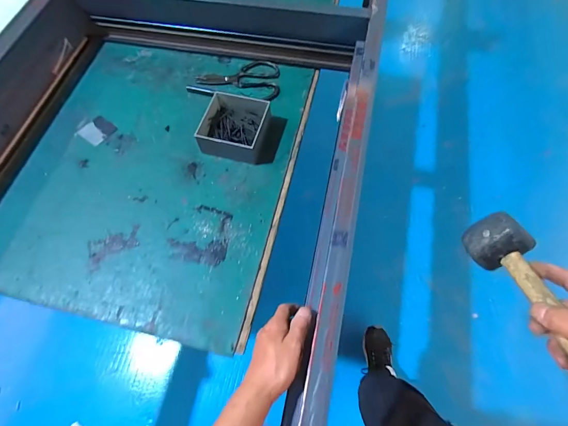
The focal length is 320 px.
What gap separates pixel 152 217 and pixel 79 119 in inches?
12.72

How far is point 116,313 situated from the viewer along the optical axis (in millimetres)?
549

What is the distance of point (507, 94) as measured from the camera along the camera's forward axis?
5.228 ft

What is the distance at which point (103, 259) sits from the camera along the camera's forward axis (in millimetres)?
592

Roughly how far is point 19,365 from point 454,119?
2083mm

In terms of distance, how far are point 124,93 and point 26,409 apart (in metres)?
1.201

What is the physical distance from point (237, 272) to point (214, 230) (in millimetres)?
94

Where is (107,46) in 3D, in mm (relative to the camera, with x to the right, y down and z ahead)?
(-452, -427, 830)

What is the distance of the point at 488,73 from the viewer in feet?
5.418

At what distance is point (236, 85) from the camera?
0.754 m

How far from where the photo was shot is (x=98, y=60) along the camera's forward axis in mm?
814

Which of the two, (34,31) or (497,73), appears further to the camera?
(497,73)

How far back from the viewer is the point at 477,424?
1.098 metres

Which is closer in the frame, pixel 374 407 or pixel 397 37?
pixel 374 407

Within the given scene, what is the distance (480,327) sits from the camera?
1174 mm

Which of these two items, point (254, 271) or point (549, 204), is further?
point (549, 204)

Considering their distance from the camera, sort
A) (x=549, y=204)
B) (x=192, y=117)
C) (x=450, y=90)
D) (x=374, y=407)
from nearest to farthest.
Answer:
(x=192, y=117) → (x=374, y=407) → (x=549, y=204) → (x=450, y=90)

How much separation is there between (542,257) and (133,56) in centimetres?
165.2

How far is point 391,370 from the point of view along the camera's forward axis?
3.390 feet

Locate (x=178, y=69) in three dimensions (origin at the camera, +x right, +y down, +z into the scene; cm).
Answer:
(-25.9, -35.2, 79.2)

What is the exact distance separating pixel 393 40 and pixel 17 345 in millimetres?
2288

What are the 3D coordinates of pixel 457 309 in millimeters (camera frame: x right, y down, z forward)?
(652, 363, 1214)

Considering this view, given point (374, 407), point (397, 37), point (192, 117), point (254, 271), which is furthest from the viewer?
point (397, 37)
